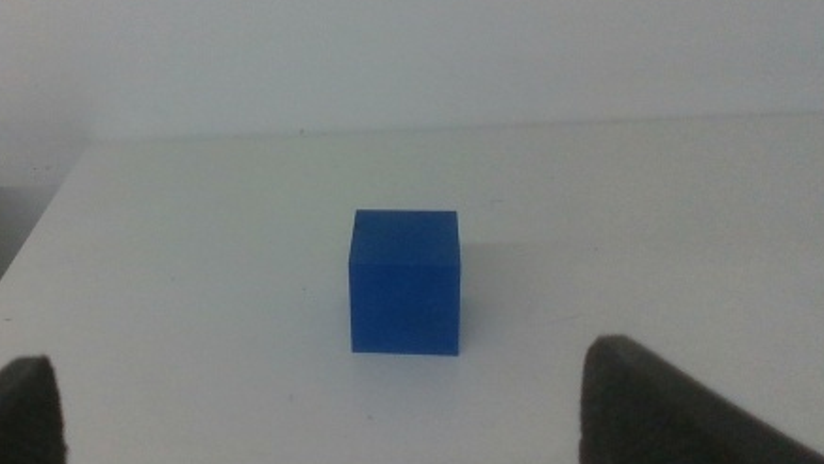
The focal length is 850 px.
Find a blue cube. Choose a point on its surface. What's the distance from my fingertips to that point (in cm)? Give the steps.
Where the fingertips would meet: at (329, 413), depth ≈ 11.9 cm
Blue cube: at (404, 263), depth ≈ 38.4 cm
Forward = object depth - fingertip depth = 38.4 - 11.9 = 26.5 cm
Right of the fingertips ≈ 4.3 cm
Down from the fingertips ≈ 0.2 cm
Straight-line distance = √(forward² + right² + down²) = √(26.5² + 4.3² + 0.2²) = 26.8 cm
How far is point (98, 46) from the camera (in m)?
0.632
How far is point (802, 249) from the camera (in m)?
0.465
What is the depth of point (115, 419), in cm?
38.5
